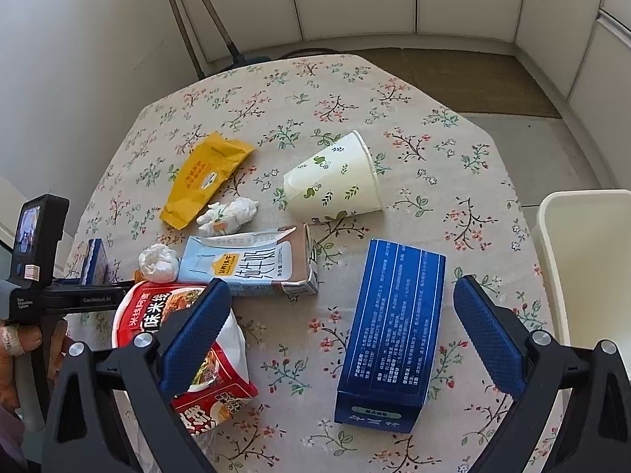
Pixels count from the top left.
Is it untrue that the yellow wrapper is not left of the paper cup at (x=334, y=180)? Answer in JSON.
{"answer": "yes"}
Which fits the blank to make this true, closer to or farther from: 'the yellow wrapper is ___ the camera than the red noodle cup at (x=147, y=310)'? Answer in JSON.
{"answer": "farther from"}
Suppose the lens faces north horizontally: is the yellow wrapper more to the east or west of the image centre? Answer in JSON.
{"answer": "west"}
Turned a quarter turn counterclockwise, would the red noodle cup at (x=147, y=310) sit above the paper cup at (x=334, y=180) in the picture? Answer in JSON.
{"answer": "no"}
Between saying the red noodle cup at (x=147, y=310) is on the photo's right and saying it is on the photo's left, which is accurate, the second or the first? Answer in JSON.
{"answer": "the second"}
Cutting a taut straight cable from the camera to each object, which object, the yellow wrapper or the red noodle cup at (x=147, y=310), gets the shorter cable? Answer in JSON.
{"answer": "the red noodle cup"}
